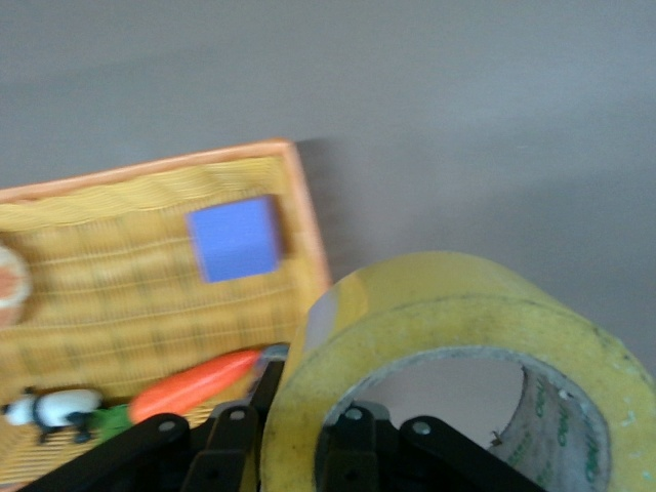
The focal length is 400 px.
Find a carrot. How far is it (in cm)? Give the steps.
Position in the image: (180, 392)
Opposite edges: (130, 418), (261, 352)
Span in the image = √((261 - 130)² + (418 - 352)²) = 147 px
Real span ≈ 14.6 cm
Depth = focal length × real span / span in the image = 400 × 14.6 / 147 = 39.7 cm
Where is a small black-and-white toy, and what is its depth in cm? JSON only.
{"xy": [55, 410], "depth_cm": 39.7}
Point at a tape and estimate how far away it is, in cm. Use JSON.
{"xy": [579, 435], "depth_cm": 11.5}
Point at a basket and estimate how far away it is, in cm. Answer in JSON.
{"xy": [121, 315], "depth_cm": 40.6}
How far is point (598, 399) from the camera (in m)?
0.100
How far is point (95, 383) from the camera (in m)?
0.423
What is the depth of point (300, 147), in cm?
37.3
